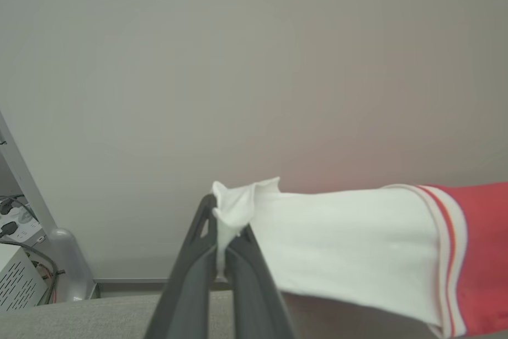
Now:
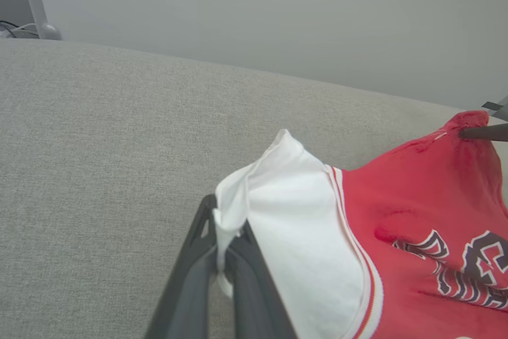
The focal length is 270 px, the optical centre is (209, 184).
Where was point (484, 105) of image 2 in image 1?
out of view
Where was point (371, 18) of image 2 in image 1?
[472, 167]
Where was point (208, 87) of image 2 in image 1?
out of view
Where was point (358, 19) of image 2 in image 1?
[455, 171]
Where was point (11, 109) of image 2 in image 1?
out of view
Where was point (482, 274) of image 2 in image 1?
out of view
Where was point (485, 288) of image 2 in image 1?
out of view
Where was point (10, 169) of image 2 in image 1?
out of view
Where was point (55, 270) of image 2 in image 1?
out of view
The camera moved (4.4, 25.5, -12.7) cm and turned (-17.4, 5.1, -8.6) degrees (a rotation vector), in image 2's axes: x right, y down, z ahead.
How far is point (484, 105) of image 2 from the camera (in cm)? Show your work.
In image 1: out of view, so can't triangulate
Depth ≈ 72.3 cm
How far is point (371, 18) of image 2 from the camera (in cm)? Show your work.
In image 1: (472, 167)
Lens distortion: too large to triangulate
Depth ≈ 55.0 cm
